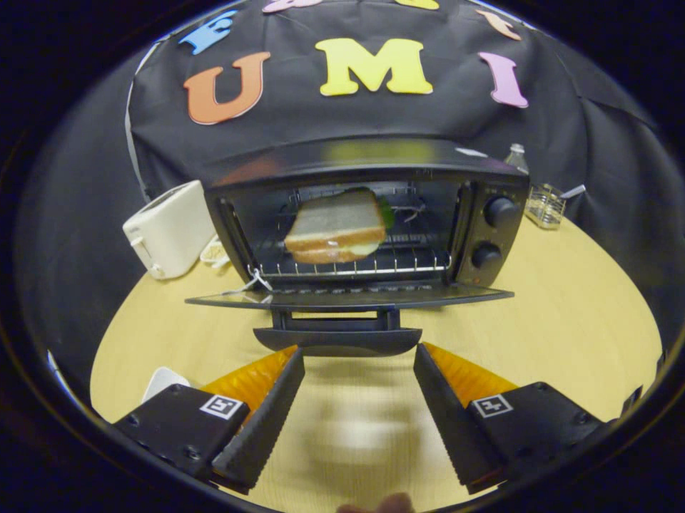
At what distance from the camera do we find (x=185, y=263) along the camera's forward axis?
40.3 centimetres

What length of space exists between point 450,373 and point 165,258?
1.691ft

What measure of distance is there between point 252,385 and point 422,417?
16.5 cm

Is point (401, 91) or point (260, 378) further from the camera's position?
point (401, 91)

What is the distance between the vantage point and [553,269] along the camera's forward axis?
11.19 inches

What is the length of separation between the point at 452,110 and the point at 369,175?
67.7cm

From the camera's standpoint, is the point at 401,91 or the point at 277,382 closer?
the point at 277,382

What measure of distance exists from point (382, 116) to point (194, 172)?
2.151 feet

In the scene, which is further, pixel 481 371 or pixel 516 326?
pixel 516 326

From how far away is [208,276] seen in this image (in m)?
0.38

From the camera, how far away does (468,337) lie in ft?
0.73

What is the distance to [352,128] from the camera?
23.37 inches

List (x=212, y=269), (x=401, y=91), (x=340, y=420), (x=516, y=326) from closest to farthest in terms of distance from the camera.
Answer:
(x=340, y=420)
(x=516, y=326)
(x=212, y=269)
(x=401, y=91)

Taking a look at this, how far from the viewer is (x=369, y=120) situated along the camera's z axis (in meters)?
0.58

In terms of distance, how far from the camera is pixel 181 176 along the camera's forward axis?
24.52 inches

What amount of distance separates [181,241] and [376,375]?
449 millimetres

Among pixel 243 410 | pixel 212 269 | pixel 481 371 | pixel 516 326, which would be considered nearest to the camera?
pixel 243 410

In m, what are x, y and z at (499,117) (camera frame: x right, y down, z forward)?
(0.534, -0.575, 0.507)

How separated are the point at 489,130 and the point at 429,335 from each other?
79.3cm

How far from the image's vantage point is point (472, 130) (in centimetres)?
56.0

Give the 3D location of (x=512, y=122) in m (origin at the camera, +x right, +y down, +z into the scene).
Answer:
(0.602, -0.571, 0.507)

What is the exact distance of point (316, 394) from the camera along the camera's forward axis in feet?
0.62

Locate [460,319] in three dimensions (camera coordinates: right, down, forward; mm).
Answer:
(145, 90, 247)
